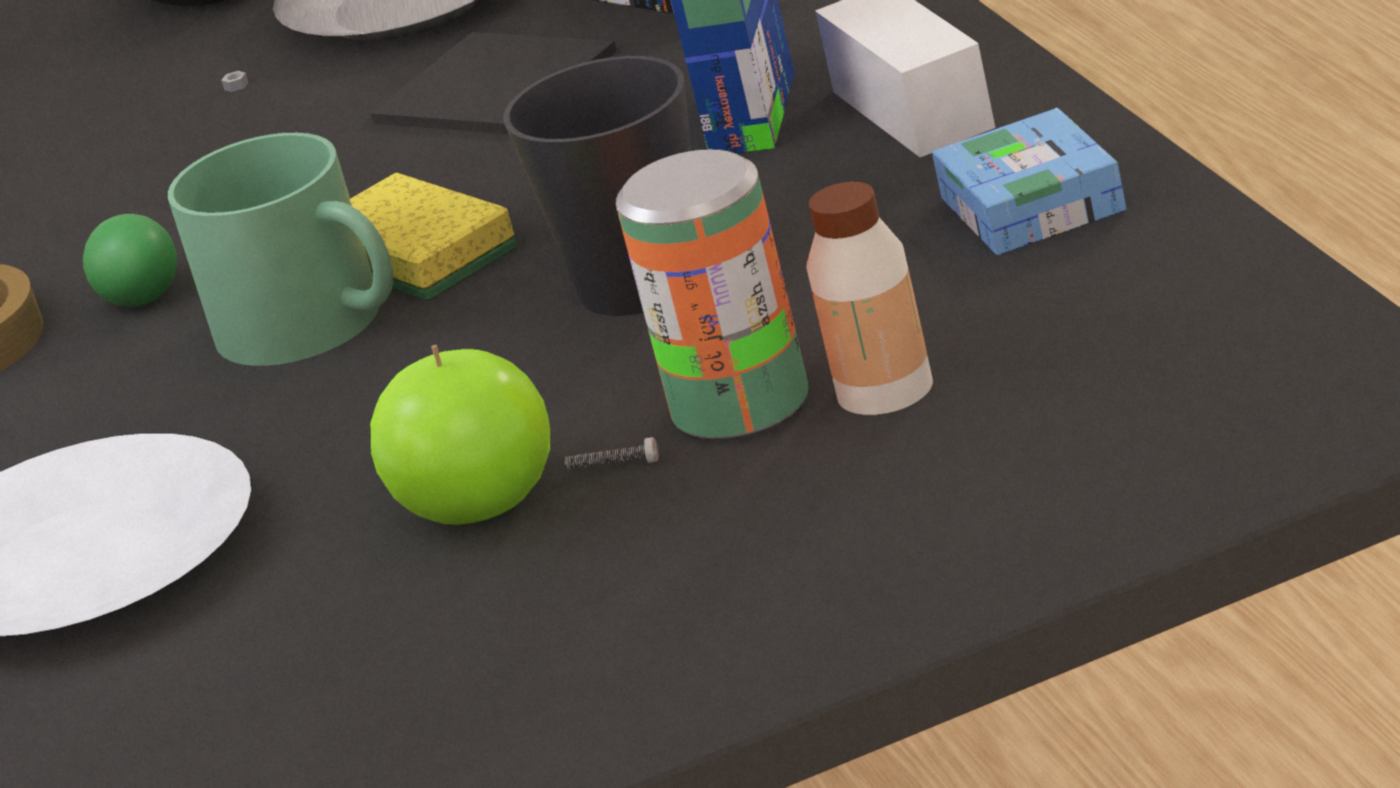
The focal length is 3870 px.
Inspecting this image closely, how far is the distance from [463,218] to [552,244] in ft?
0.158

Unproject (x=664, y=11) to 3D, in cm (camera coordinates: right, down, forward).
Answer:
(-2.1, -22.2, 224.4)

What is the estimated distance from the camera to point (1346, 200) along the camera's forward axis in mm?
3357

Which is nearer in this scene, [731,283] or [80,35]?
[731,283]

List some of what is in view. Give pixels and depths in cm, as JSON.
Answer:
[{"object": "nut", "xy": [235, 81], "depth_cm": 228.2}, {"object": "sponge", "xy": [434, 233], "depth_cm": 199.9}]

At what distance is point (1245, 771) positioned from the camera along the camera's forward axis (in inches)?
105.21

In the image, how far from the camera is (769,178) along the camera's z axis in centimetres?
202.5

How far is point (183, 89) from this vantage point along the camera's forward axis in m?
2.305

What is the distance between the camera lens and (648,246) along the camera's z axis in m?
1.748

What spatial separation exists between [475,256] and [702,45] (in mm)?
164

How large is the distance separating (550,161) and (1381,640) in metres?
1.095

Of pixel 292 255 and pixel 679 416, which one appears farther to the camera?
pixel 292 255

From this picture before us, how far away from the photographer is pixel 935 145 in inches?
79.04

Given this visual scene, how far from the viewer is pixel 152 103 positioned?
90.43 inches

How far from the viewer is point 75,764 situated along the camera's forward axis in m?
1.675

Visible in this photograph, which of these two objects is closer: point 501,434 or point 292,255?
point 501,434

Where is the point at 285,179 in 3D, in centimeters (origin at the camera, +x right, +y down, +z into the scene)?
(-21.5, -11.1, 200.6)

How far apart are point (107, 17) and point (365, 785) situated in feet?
3.100
